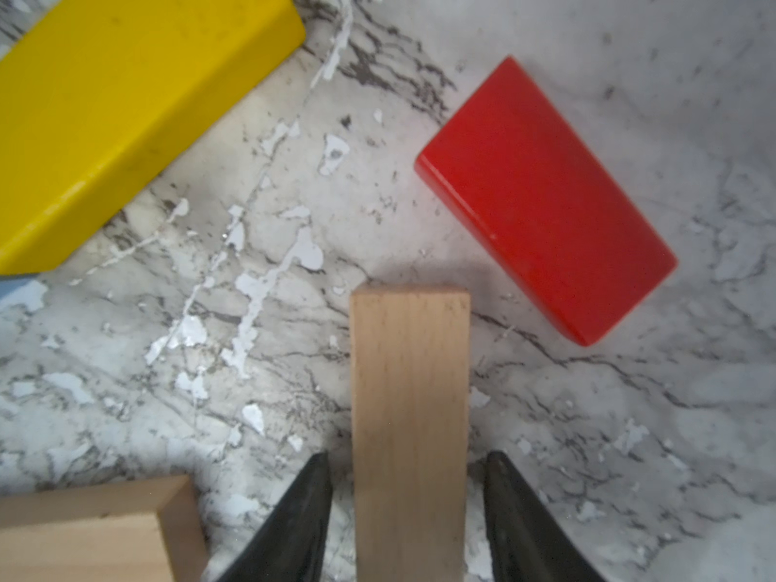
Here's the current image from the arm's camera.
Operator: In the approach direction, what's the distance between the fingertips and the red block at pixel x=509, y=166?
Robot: 14 mm
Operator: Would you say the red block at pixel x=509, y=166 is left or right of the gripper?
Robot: right
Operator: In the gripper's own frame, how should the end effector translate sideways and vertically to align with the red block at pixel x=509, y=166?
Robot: 24 mm to the right and 78 mm up
